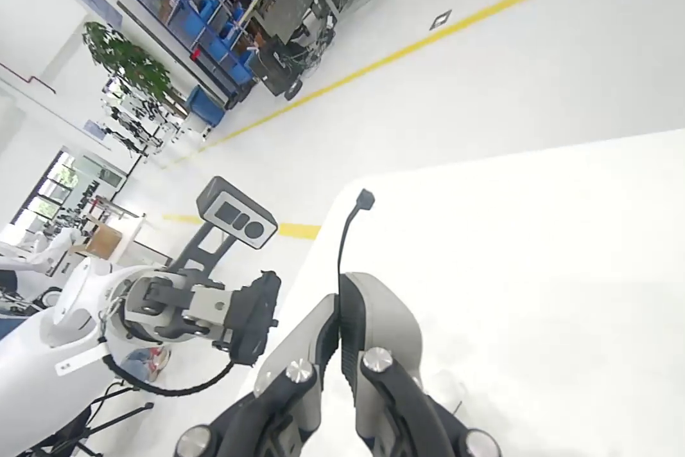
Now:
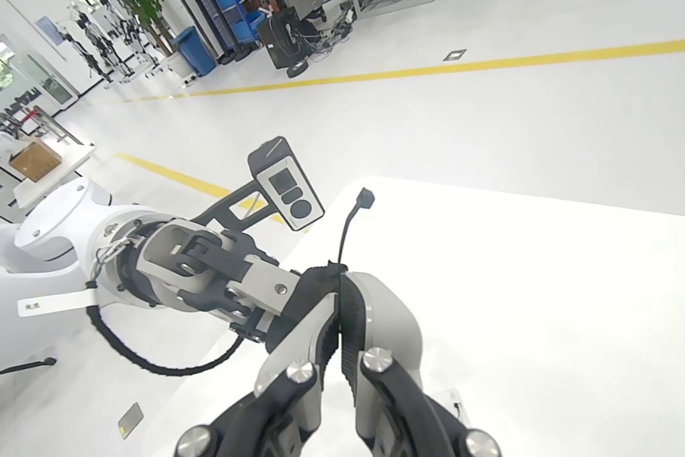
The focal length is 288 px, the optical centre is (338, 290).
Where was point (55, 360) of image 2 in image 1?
[153, 404]
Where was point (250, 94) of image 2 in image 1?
[258, 128]
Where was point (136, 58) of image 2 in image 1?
[161, 129]
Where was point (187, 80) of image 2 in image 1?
[205, 134]
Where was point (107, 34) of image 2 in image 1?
[135, 117]
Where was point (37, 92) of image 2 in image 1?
[96, 183]
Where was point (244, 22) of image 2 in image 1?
[239, 65]
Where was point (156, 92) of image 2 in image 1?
[184, 152]
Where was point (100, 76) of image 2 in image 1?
[138, 154]
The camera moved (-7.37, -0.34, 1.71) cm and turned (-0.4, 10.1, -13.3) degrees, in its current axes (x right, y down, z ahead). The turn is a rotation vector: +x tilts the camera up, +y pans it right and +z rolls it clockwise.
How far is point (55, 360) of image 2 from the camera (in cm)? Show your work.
Same point in image 1: (153, 404)
Lens distortion: small
With the camera's turn undone = (153, 404) rotated by (0.4, -10.1, 13.3) degrees = (46, 360)
Parallax in x = 46 − 55 = -9 px, too small to triangulate
Depth by eye ≈ 191.7 cm
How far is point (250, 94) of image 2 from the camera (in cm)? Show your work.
Same point in image 1: (258, 128)
Lens distortion: small
With the camera's turn undone = (258, 128) rotated by (0.4, -10.1, 13.3) degrees = (243, 95)
Parallax in x = 243 − 250 = -7 px, too small to triangulate
Depth by eye ≈ 333.0 cm
